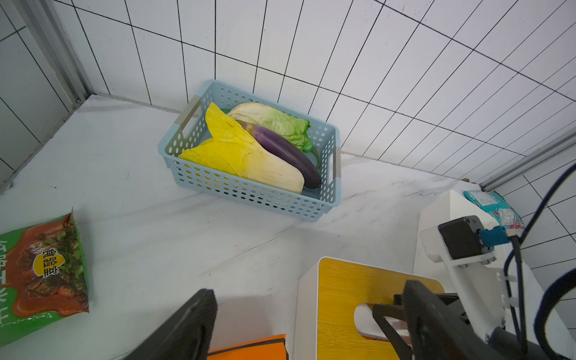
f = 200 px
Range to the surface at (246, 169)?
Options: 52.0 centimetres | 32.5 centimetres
32.5 centimetres
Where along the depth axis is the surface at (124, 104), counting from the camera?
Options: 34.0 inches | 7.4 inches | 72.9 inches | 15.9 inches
15.9 inches
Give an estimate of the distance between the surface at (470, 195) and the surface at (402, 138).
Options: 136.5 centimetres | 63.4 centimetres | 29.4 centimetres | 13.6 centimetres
29.4 centimetres
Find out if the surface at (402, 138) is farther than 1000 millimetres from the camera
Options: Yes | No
No
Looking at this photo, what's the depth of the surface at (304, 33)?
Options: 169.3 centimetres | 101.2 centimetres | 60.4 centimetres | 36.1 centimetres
36.1 centimetres
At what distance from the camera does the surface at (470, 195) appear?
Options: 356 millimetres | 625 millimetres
625 millimetres
